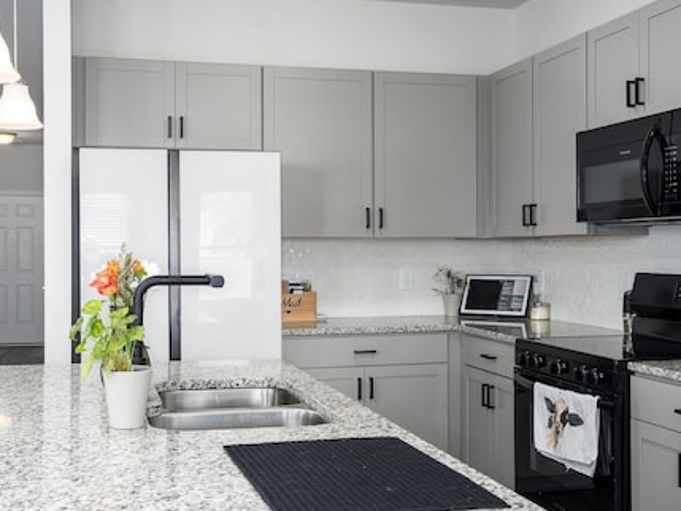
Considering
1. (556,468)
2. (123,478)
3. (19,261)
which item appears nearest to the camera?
(123,478)

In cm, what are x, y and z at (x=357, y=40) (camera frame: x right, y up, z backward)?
(9, 118, -469)

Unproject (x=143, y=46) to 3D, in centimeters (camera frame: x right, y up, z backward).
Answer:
(-101, 107, -434)

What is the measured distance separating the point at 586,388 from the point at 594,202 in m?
0.92

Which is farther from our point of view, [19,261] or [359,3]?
[19,261]

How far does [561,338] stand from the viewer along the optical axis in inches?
133

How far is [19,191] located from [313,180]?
22.2 ft

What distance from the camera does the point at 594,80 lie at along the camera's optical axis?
143 inches

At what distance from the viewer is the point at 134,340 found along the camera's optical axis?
175cm

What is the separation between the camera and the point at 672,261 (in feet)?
11.8

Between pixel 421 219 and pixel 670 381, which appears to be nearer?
pixel 670 381

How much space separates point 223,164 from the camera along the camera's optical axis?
12.1ft

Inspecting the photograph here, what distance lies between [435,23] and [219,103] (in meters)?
1.41

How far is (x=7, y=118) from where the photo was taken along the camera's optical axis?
9.81 ft

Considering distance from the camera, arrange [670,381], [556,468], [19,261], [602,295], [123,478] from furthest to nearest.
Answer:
1. [19,261]
2. [602,295]
3. [556,468]
4. [670,381]
5. [123,478]

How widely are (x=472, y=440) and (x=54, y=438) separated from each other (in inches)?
109

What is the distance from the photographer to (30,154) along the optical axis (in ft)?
32.8

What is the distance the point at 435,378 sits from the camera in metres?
4.22

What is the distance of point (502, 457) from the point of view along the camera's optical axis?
151 inches

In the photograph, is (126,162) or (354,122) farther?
(354,122)

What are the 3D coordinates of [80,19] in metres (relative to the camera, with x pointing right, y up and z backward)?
(-1.32, 1.19, -4.25)

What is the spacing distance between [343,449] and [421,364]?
2.65 metres

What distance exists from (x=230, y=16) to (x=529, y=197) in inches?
71.5
